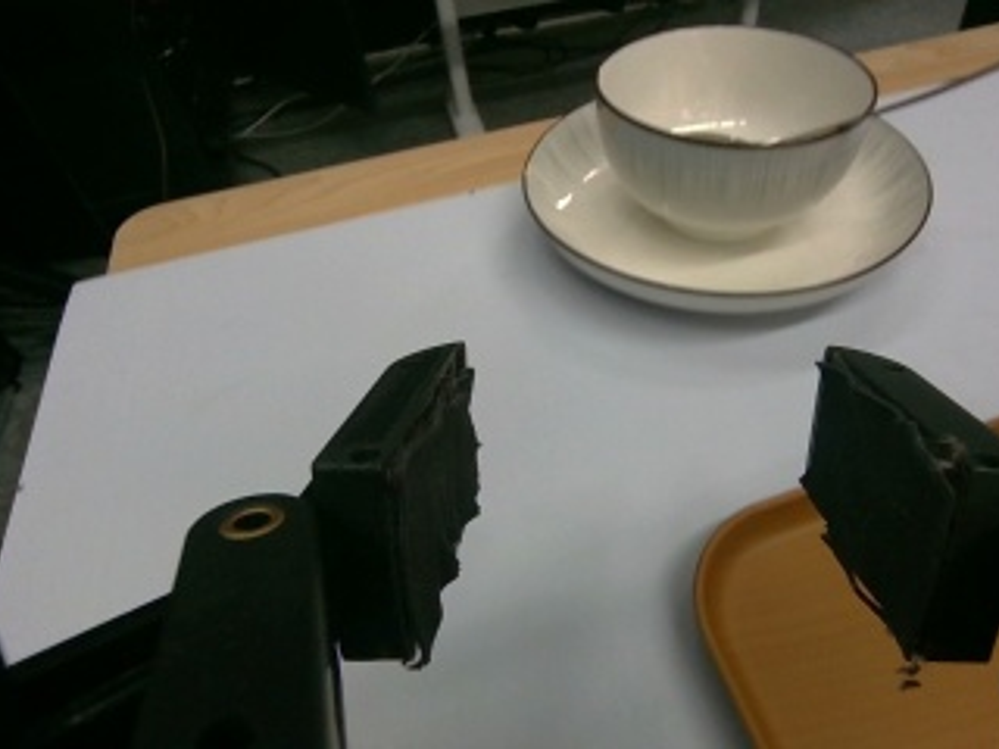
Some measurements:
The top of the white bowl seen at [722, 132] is 7.5 centimetres above the work surface.
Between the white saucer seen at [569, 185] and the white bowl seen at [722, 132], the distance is 7.9 centimetres.
